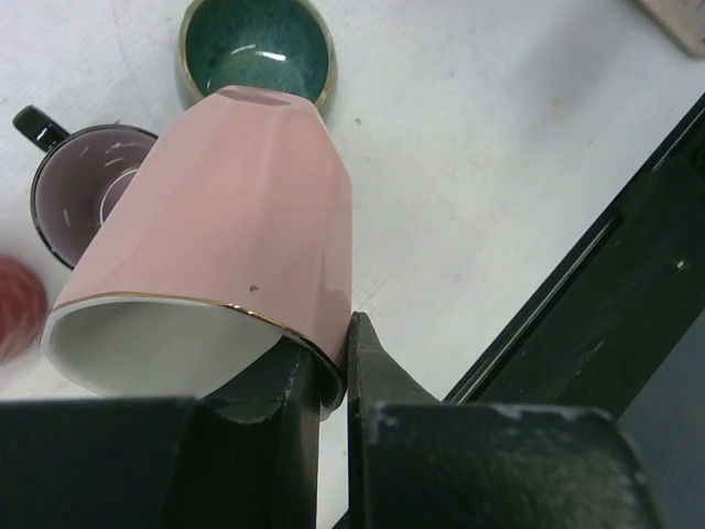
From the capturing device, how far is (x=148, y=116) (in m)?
0.318

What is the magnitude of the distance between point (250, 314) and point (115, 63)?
30.6 cm

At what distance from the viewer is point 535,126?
1.273ft

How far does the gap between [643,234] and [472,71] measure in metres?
0.232

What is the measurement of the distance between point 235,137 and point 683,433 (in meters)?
0.535

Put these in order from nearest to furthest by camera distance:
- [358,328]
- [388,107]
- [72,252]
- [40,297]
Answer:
1. [358,328]
2. [72,252]
3. [40,297]
4. [388,107]

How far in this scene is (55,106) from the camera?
30.5 centimetres

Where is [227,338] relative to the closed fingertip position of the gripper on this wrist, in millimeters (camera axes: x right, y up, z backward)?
(-42, -9, -15)

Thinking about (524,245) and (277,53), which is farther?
(524,245)

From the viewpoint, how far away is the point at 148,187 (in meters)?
0.121

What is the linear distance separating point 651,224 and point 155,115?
45.6 centimetres

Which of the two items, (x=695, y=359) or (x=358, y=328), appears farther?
(x=695, y=359)

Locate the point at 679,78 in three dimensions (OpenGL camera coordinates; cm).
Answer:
(32.3, 18.7, -42.0)

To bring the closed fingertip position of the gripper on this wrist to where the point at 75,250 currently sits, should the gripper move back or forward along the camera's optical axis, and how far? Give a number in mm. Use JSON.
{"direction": "forward", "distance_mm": 101}

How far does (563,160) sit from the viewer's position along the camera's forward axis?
1.300 feet

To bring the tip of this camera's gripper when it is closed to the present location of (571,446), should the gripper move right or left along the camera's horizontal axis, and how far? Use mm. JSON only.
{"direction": "right", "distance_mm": 21}

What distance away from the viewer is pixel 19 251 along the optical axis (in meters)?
0.305

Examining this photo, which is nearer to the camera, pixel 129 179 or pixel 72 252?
pixel 72 252

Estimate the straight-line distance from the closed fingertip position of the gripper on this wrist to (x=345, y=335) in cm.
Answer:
2.7

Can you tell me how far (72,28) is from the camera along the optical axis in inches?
11.98

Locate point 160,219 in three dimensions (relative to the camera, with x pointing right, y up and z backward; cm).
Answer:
(-4.8, 1.2, -10.8)

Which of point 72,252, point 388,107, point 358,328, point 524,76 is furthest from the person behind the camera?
point 524,76

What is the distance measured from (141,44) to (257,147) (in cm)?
25.6

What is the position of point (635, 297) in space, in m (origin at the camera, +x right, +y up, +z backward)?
(0.279, -0.027, -0.419)

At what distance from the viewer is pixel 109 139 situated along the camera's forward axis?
245mm

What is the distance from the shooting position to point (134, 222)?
111 mm

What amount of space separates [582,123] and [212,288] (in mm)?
414
